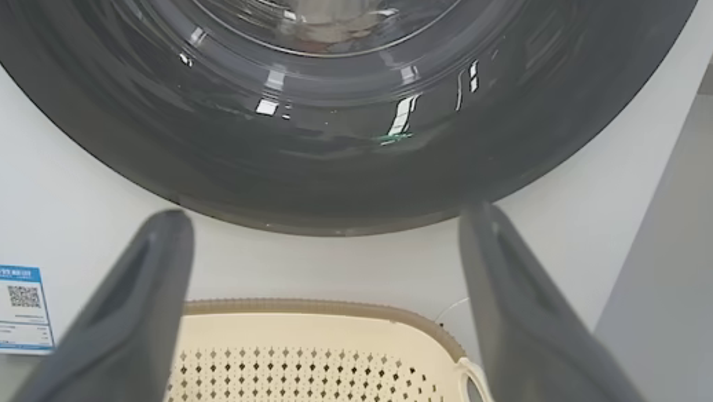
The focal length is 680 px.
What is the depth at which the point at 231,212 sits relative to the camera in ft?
1.570

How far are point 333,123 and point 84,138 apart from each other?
0.166 meters

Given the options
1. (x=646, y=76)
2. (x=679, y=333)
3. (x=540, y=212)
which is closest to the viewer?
(x=646, y=76)

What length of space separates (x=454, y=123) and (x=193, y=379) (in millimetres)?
299

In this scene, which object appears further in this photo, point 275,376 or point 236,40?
point 275,376

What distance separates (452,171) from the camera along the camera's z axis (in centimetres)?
46.6

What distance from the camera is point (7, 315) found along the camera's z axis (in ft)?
1.912

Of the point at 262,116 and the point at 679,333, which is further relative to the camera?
the point at 679,333

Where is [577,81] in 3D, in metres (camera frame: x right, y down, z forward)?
(0.143, -0.077, 0.434)

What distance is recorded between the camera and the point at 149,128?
0.439 m

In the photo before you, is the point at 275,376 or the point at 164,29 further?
the point at 275,376

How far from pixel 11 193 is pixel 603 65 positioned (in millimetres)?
431

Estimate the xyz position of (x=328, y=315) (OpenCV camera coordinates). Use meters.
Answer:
(-0.023, 0.091, 0.560)

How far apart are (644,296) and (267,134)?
53.6cm

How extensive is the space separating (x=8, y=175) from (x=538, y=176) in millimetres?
385

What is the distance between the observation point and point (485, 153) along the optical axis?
0.461 metres

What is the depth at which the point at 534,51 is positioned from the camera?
435 millimetres

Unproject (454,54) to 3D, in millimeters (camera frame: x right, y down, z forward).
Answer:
(68, -102, 461)

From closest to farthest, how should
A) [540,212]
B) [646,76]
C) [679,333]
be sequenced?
[646,76] → [540,212] → [679,333]

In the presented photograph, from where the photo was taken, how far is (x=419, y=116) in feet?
1.509

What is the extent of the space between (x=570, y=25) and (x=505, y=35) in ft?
0.141

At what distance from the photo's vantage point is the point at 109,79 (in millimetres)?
421

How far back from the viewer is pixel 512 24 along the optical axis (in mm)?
439
